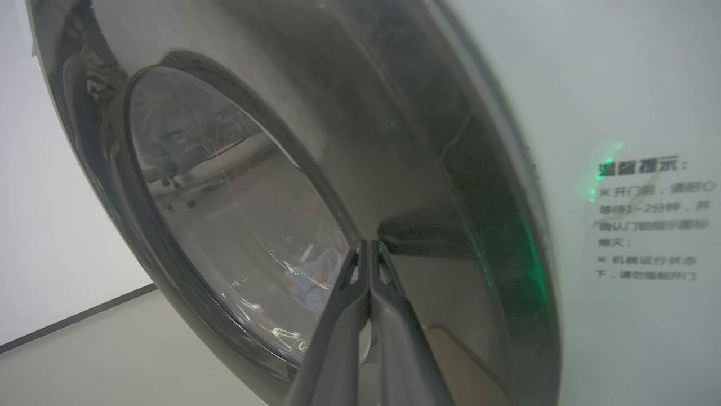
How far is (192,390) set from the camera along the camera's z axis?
2.332 ft

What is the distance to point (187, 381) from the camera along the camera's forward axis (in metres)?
0.750

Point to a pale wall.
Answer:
(50, 225)

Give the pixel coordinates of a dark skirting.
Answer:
[73,320]
